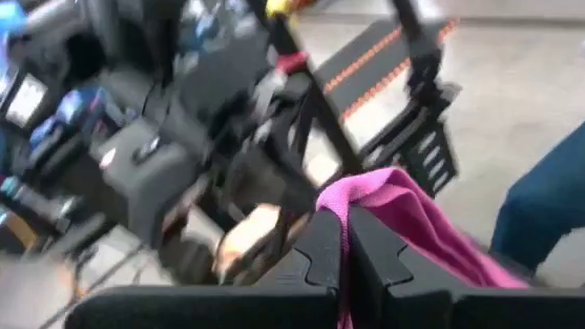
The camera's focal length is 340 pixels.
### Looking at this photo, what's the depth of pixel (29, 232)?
about 904 mm

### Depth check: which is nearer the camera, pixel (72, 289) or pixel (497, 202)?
pixel (497, 202)

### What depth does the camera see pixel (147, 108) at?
about 267 mm

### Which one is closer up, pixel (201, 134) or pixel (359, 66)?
pixel (201, 134)

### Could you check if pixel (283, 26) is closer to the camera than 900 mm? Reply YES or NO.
YES

